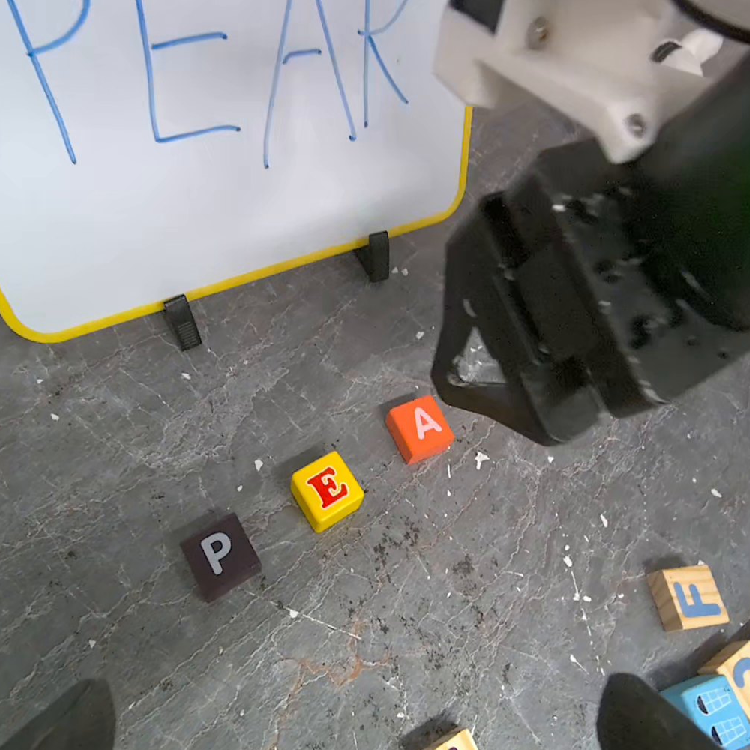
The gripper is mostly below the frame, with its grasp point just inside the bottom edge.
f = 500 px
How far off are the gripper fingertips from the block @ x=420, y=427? around 0.207 meters
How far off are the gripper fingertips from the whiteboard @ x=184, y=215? around 0.259 meters
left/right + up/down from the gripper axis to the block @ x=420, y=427 0.037 meters right, then 0.043 meters down
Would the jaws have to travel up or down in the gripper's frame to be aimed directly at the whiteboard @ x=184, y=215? up
